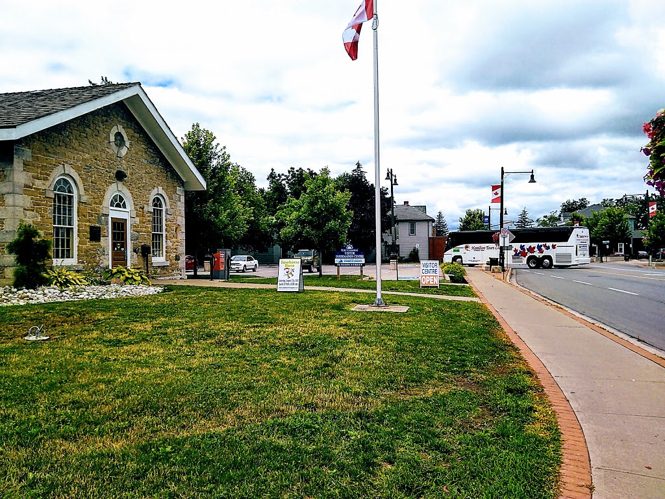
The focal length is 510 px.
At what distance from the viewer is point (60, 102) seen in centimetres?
1543

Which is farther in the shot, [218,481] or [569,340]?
[569,340]

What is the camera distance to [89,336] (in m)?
8.43

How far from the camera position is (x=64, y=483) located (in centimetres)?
335

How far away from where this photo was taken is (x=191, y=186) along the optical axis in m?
23.2

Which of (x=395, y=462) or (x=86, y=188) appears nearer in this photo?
(x=395, y=462)

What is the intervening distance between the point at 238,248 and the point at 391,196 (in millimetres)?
21392

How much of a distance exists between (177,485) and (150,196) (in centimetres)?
1815

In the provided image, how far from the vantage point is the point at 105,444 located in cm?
397

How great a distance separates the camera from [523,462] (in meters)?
3.73

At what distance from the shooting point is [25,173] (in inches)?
544

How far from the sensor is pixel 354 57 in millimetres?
12820

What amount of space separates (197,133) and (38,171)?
1280cm

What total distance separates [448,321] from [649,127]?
20.8 feet

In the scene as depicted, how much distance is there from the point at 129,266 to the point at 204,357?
1297 centimetres

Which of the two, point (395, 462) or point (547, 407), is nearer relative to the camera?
point (395, 462)

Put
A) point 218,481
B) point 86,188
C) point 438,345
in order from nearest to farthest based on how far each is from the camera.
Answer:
point 218,481
point 438,345
point 86,188

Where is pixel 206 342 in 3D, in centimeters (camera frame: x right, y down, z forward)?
(-199, 148, 801)

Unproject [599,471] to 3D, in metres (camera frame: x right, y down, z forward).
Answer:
(1.97, 1.64, 3.74)

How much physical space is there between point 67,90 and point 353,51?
35.6 ft

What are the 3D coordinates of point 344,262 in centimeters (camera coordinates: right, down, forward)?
(52, 58, 2195)

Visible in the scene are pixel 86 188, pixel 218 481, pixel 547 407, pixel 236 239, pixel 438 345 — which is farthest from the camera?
pixel 236 239

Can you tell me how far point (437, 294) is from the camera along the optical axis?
1741cm
